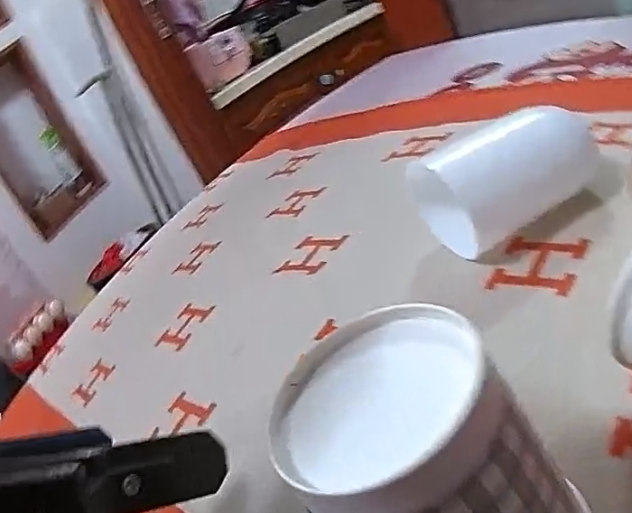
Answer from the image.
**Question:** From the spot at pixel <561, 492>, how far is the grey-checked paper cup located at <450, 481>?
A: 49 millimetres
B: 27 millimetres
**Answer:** A

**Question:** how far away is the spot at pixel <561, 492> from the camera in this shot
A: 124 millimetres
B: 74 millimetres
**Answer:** A

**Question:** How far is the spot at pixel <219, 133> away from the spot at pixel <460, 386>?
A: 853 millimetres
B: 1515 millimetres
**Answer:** B

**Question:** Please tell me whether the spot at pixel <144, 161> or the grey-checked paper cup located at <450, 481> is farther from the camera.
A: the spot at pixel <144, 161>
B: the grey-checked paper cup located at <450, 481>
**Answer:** A

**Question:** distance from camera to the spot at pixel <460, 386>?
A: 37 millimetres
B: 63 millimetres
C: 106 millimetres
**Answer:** C

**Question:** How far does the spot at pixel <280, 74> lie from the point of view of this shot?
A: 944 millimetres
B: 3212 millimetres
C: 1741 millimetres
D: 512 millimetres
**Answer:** C

